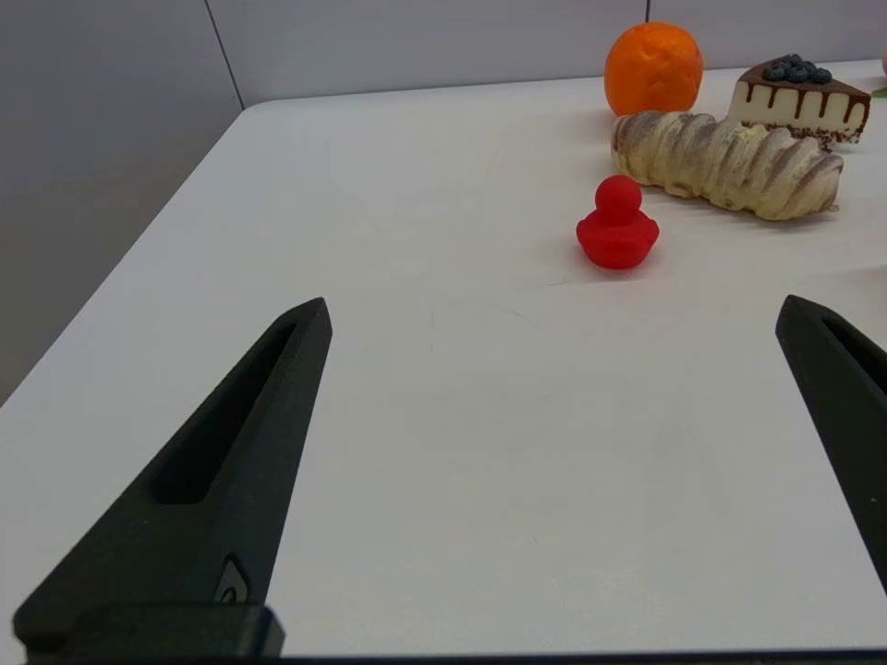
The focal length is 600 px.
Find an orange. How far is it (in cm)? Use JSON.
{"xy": [653, 72], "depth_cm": 43.7}
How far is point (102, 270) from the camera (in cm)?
69.7
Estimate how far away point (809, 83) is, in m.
0.43
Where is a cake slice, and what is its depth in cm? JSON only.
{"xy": [789, 95], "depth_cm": 42.6}
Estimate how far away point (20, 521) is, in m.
0.23
